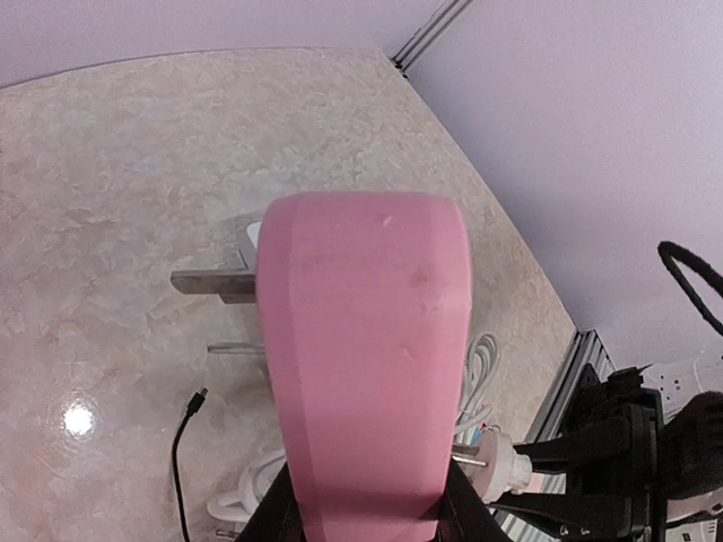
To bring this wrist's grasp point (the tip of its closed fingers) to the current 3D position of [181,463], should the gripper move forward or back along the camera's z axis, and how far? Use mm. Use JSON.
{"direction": "forward", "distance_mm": 173}

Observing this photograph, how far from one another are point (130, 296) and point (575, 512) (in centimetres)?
34.7

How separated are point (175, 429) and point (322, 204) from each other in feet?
0.961

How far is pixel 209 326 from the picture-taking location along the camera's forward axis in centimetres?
33.1

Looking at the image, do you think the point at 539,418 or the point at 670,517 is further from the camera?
the point at 539,418

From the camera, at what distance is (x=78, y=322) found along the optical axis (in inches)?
10.39

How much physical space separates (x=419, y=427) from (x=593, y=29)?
79.4 cm

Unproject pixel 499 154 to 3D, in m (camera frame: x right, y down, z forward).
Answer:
(0.286, -0.246, 0.777)

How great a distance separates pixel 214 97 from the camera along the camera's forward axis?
0.443m

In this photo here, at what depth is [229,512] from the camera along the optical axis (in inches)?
10.62

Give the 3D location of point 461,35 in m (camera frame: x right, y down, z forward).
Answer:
(0.209, -0.500, 0.727)

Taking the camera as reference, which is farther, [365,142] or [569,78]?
[569,78]

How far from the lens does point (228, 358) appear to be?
0.330 m

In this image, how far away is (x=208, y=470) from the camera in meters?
0.278

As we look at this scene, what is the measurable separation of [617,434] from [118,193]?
427mm

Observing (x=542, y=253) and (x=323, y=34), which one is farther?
(x=542, y=253)

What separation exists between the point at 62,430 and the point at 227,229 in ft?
0.800

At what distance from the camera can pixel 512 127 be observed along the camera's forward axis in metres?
0.739

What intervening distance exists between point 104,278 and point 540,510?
0.351m

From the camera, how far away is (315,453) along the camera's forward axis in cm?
6.7

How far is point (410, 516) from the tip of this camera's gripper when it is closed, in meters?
0.022

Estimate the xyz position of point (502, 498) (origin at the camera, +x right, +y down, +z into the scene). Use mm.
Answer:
(67, 109, 163)

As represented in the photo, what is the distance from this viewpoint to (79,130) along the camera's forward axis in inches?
12.66

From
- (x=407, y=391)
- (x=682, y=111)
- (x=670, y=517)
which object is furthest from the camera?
(x=682, y=111)

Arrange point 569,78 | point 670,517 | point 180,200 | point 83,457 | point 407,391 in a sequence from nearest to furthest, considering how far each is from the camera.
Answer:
point 407,391 → point 670,517 → point 83,457 → point 180,200 → point 569,78

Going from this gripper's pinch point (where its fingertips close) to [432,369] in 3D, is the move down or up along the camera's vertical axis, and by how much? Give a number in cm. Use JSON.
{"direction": "up", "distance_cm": 3.5}

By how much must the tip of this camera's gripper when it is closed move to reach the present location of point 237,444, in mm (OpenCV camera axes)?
(-105, 93, 207)
